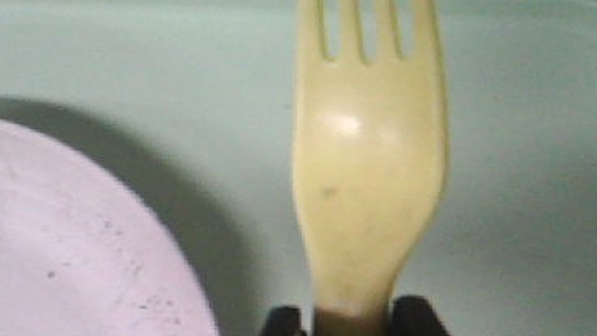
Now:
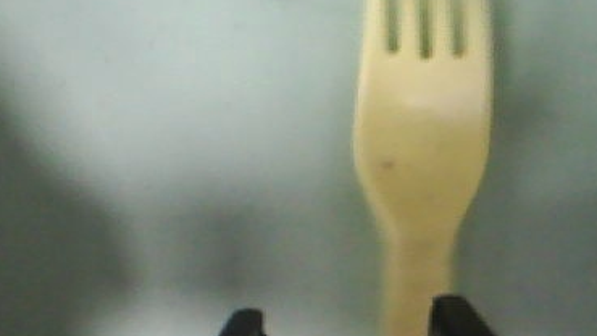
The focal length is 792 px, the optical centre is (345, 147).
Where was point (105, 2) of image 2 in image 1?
[290, 191]
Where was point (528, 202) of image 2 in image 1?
[552, 320]
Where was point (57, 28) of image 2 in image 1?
[262, 206]
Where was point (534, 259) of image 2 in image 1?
out of view
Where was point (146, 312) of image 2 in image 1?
out of view
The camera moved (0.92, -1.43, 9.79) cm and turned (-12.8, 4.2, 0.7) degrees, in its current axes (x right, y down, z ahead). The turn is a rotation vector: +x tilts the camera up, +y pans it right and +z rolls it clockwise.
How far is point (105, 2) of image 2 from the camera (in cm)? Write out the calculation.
Match in image 1: (290, 191)
Lens distortion: small
With the camera's turn undone = (290, 191) rotated by (12.8, -4.2, -0.7) degrees = (229, 13)
Disparity in x = 229 − 105 = 124 px
Pixels from centre = 229 − 345 = -116 px
Depth = (focal length × move right − pixels from centre × move ahead) ÷ disparity = (792 × 0.92 − (-116) × 9.79) ÷ 124 = (728.64 − (-1135.64)) ÷ 124 = 1864.28 ÷ 124 = 15.0 cm
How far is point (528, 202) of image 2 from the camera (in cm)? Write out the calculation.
Match in image 1: (552, 320)
Lens distortion: small
With the camera's turn undone = (552, 320) rotated by (12.8, -4.2, -0.7) degrees = (488, 137)
Disparity in y = 137 − 202 = -65 px
Pixels from centre = 137 − 147 = -10 px
Depth = (focal length × move down − pixels from centre × move ahead) ÷ disparity = (792 × (-1.43) − (-10) × 9.79) ÷ (-65) = (-1132.56 − (-97.9)) ÷ (-65) = -1034.66 ÷ (-65) = 15.9 cm
